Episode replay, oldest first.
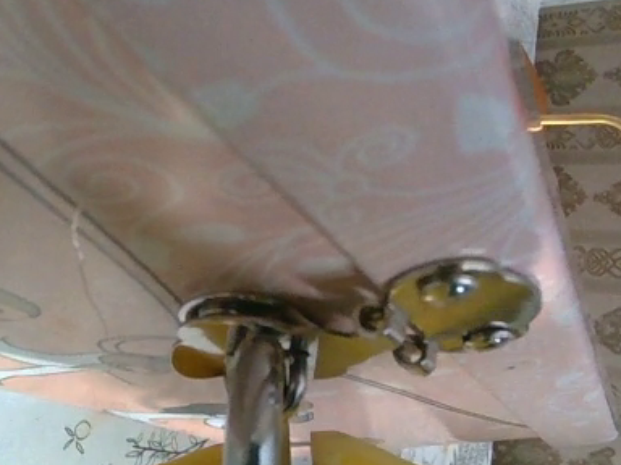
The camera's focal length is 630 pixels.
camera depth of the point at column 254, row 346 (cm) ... 7.0
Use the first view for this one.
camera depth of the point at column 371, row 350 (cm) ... 9.2
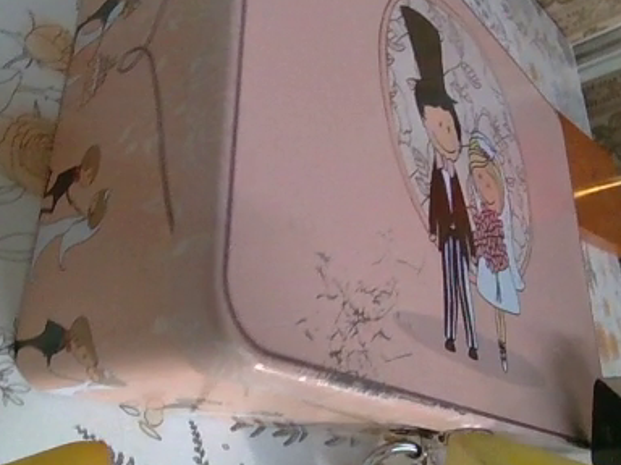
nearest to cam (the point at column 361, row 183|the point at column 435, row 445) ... point at column 361, row 183
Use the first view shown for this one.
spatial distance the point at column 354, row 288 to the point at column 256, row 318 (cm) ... 1.2
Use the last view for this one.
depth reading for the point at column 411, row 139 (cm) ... 20.2
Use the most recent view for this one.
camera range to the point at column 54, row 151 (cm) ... 19.2
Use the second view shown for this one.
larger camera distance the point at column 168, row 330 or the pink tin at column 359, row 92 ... pink tin at column 359, row 92
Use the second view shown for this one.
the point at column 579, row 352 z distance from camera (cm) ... 27.9
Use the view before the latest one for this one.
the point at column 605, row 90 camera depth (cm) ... 72.2
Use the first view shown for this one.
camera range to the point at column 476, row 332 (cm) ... 7.5
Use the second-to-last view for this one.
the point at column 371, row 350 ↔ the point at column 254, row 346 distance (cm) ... 2.6
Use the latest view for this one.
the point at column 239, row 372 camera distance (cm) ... 12.5
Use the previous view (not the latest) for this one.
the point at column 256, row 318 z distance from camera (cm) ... 7.4
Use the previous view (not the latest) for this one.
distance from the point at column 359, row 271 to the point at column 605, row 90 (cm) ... 74.6
